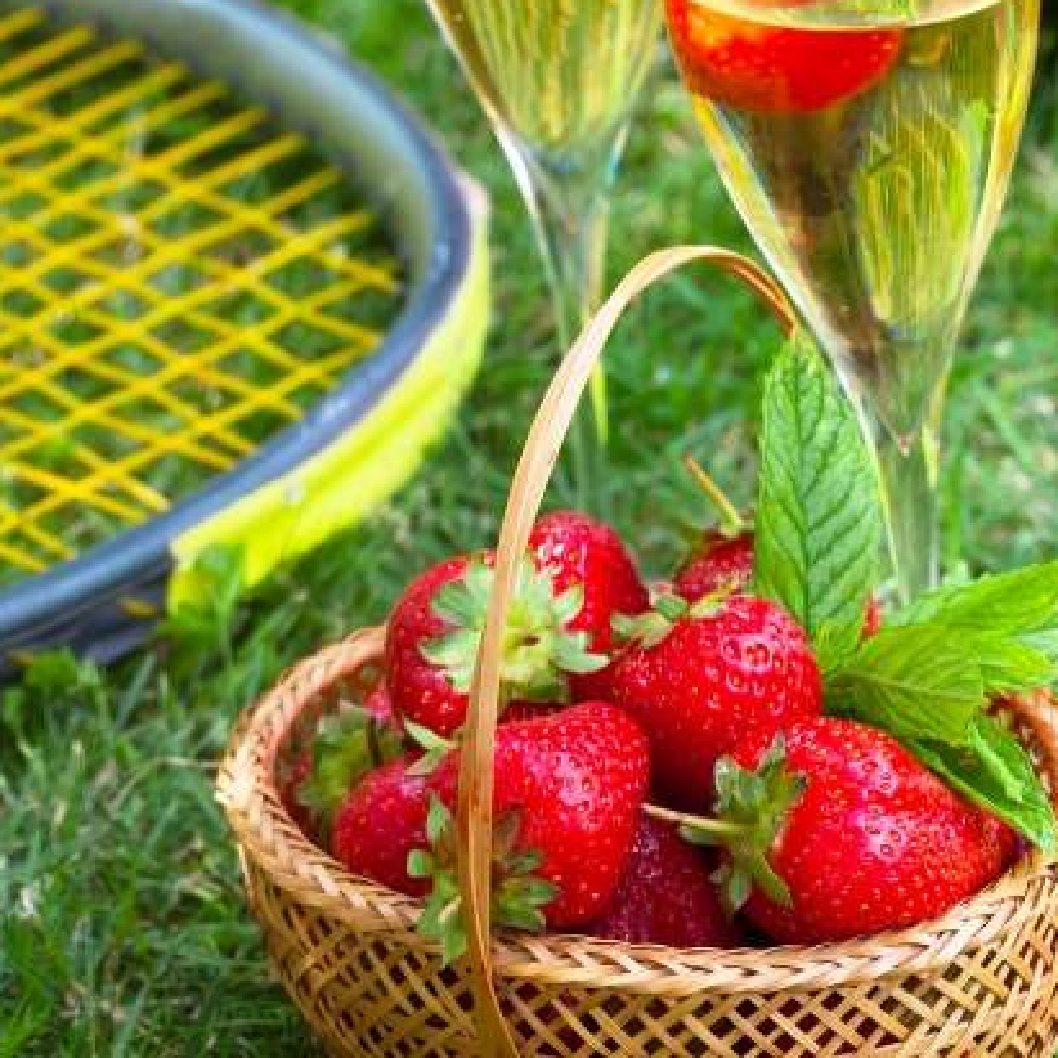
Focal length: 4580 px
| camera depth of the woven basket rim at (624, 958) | 669 mm |
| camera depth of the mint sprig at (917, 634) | 708 mm |
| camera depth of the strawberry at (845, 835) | 680 mm |
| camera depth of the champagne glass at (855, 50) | 691 mm |
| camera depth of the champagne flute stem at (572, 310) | 863 mm |
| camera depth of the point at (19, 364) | 962 mm |
